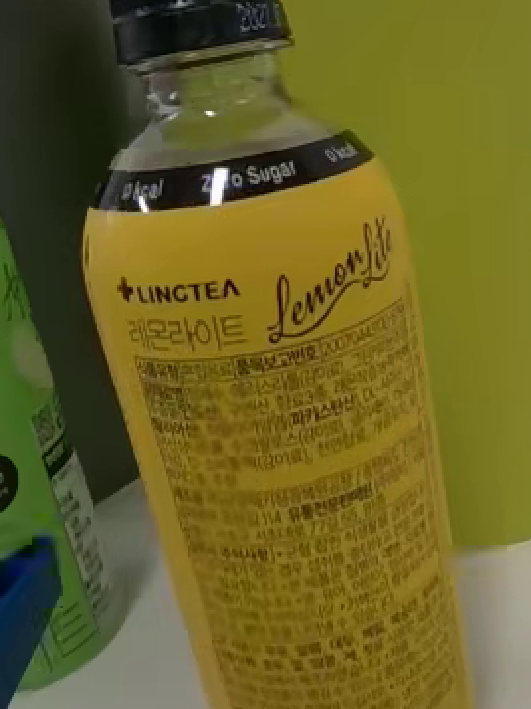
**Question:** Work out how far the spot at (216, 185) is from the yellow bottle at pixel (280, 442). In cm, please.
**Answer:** 4.5

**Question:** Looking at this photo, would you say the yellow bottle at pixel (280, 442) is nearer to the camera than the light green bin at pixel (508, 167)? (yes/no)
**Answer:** Yes.

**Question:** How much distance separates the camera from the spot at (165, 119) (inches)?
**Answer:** 5.4

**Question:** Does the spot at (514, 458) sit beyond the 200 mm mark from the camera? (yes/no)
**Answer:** Yes.

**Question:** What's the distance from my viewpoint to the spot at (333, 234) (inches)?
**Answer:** 5.0

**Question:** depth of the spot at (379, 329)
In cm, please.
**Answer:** 13.7

